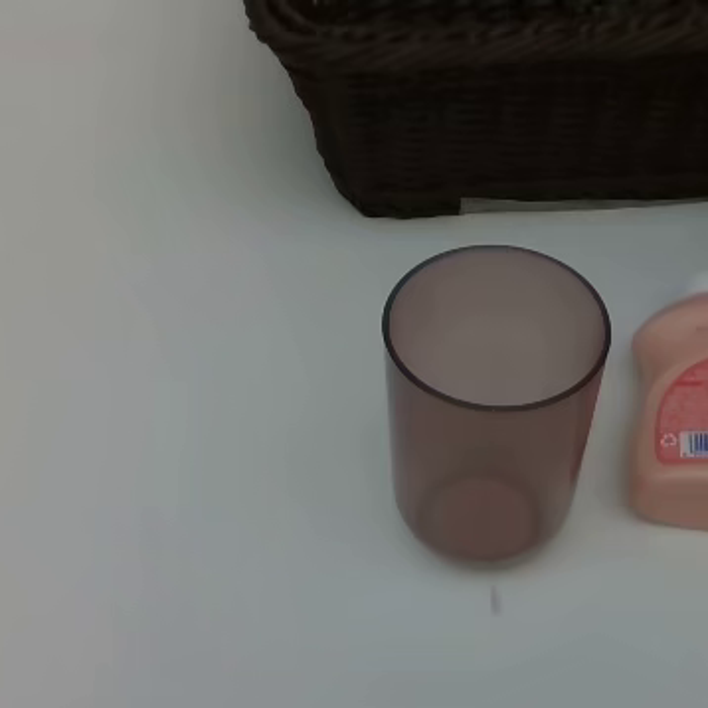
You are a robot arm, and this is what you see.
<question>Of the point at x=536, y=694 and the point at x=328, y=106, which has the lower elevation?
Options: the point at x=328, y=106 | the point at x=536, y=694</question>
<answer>the point at x=536, y=694</answer>
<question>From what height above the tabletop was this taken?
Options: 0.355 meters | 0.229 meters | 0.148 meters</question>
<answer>0.355 meters</answer>
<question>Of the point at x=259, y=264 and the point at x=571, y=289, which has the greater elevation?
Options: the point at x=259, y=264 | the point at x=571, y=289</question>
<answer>the point at x=571, y=289</answer>
